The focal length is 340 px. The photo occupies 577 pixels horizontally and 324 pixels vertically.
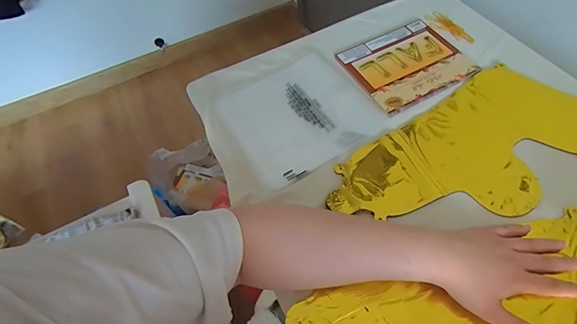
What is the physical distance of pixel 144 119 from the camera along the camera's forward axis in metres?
1.598

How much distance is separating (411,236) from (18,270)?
12.91 inches

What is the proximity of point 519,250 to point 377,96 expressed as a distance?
28.8 cm

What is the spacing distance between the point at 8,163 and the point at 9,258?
1.551 metres

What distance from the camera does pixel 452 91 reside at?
1.730 feet

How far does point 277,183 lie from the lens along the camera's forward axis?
47.5 cm

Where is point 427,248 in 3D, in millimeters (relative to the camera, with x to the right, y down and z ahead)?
(149, 91, 356)

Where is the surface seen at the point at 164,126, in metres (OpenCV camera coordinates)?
(-0.565, -0.168, 1.625)

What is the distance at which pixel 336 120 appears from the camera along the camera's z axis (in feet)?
1.712

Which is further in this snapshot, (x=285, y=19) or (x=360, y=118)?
(x=285, y=19)

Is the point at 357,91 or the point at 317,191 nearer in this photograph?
the point at 317,191

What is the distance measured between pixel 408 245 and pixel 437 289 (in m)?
0.074

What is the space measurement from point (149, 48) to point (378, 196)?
69.68 inches

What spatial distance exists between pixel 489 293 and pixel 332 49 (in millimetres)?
443

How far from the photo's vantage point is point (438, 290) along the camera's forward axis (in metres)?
0.381

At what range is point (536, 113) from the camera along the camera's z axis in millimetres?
474

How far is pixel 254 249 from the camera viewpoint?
0.365m

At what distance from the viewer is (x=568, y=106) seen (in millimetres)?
464

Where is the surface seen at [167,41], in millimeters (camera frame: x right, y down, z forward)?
(-610, -615, 1777)

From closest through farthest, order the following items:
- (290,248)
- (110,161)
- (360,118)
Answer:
(290,248), (360,118), (110,161)

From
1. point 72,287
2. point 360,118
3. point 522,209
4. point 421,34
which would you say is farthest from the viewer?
point 421,34

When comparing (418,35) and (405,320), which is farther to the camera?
(418,35)

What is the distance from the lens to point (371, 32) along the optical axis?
2.075 feet
